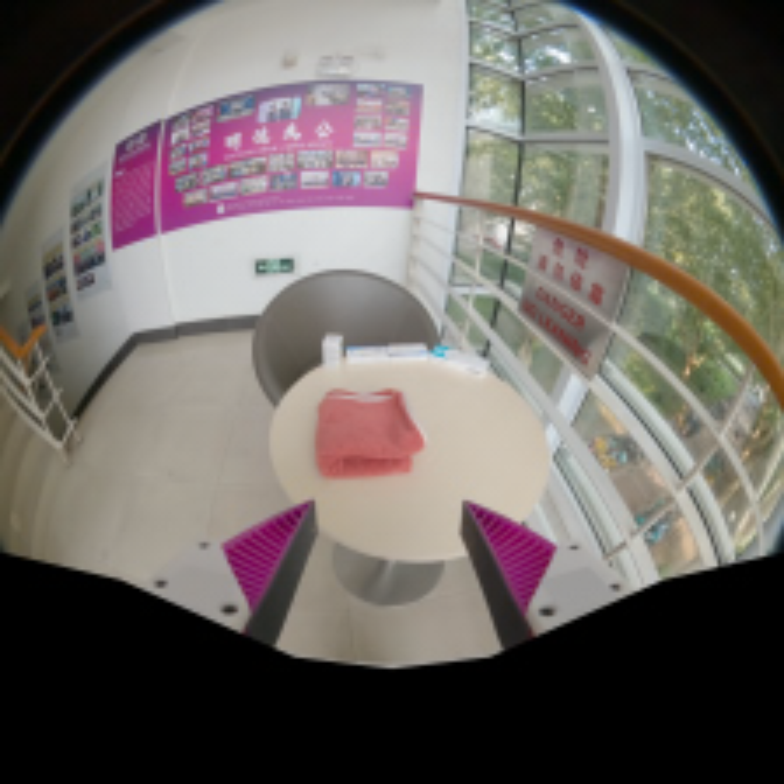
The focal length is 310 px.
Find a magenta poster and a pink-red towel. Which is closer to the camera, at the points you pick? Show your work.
Magenta poster: at (309, 145), depth ~ 167.1 cm
Pink-red towel: at (372, 435), depth ~ 52.3 cm
Depths: 52.3 < 167.1
Answer: pink-red towel
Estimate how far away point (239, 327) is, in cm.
251.1
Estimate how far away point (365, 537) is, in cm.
42.7
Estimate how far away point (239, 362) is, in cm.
212.2
